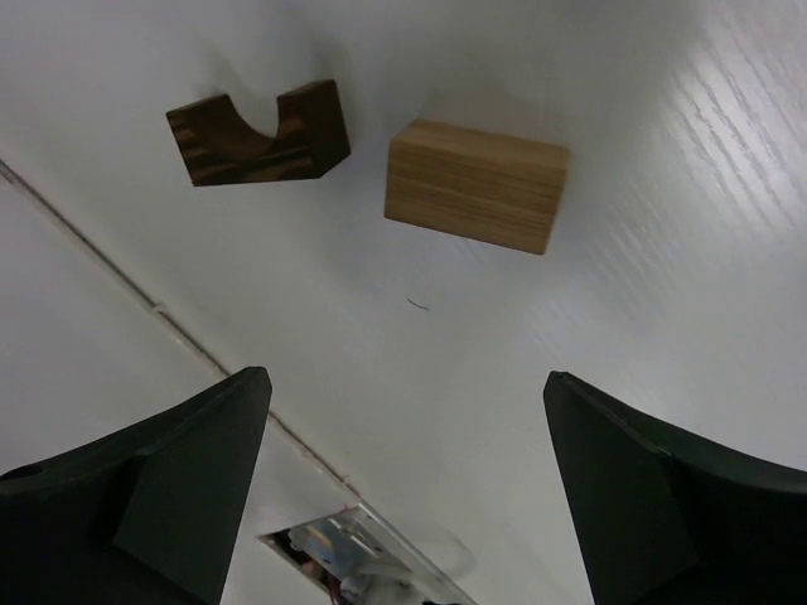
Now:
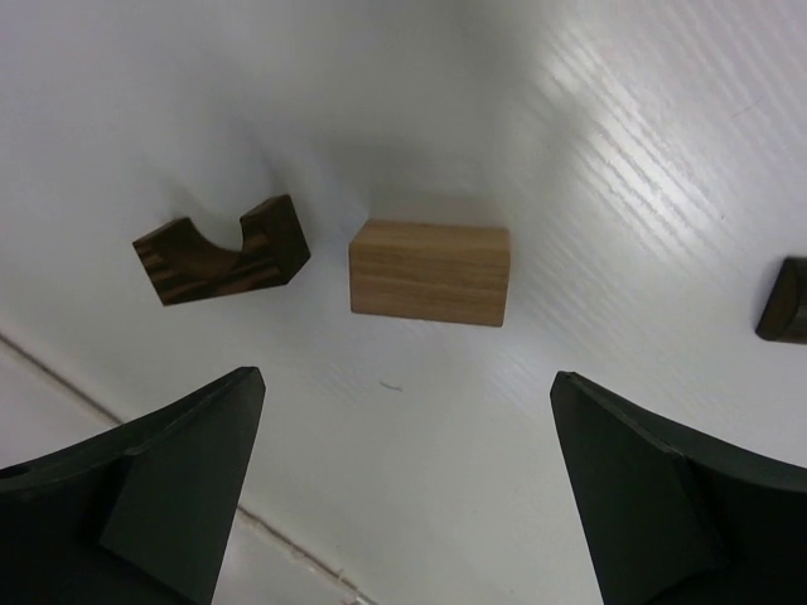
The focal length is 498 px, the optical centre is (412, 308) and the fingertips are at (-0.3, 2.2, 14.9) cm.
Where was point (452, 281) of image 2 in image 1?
[496, 197]
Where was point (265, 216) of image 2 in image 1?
[305, 99]
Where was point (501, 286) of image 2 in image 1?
[549, 209]
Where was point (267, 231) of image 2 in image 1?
[305, 115]
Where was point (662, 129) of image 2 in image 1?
[780, 43]
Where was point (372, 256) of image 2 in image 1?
[413, 157]
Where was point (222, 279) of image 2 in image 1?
[253, 163]
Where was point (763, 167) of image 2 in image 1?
out of view
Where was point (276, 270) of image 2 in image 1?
[310, 160]
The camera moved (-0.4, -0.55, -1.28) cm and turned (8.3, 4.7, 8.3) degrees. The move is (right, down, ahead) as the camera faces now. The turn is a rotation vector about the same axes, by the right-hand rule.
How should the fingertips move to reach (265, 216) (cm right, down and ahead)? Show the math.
Match in image 1: (305, 99)
Lens distortion: small
With the camera's turn undone = (305, 99) rotated by (-8.3, -4.7, -8.3) degrees = (244, 195)
Shift in x = 244 − 265 = -21 px
Pixels from centre = 244 − 412 = -168 px
Depth = (focal length × move right − pixels from centre × move ahead) / shift = (498 × (-0.4) − (-168) × (-1.28)) / (-21) = (-199.2 − 215.04) / (-21) = -414.24 / (-21) = 19.7 cm
Right of the camera = (x − centre x) × depth / focal length = (265 − 412) × 19.7 / 498 = -5.8 cm
Down from the camera = (y − centre y) × depth / focal length = (216 − 308) × 19.7 / 498 = -3.6 cm
Offset = (right, down, depth) − fingertips = (-5.8, -3.6, 19.7) − (-0.3, 2.2, 14.9) = (-5.5, -5.8, 4.8) cm
Between the fingers? no
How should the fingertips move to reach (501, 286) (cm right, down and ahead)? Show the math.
Match in image 1: (549, 209)
Lens distortion: small
With the camera's turn undone = (549, 209) rotated by (-8.3, -4.7, -8.3) degrees = (494, 268)
Shift in y = 268 − 286 = -18 px
Pixels from centre = 268 − 308 = -40 px
Depth = (focal length × move down − pixels from centre × move ahead) / shift = (498 × (-0.55) − (-40) × (-1.28)) / (-18) = (-273.9 − 51.2) / (-18) = -325.1 / (-18) = 18.1 cm
Right of the camera = (x − centre x) × depth / focal length = (501 − 412) × 18.1 / 498 = 3.2 cm
Down from the camera = (y − centre y) × depth / focal length = (286 − 308) × 18.1 / 498 = -0.8 cm
Offset = (right, down, depth) − fingertips = (3.2, -0.8, 18.1) − (-0.3, 2.2, 14.9) = (3.5, -3.0, 3.2) cm
Between the fingers? no
